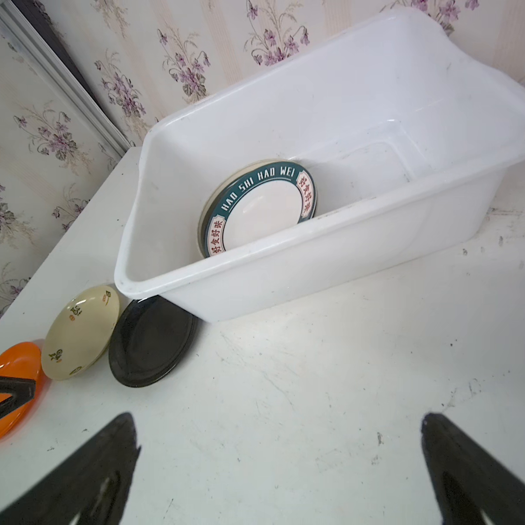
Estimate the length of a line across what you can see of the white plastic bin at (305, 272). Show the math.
True span ≈ 41.9 cm
Opposite edges: (114, 277), (516, 82)
Span in pixels = √((516 - 114)² + (277 - 82)²) = 447 px
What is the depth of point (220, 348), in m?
0.393
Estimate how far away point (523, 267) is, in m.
0.318
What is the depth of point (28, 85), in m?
0.657
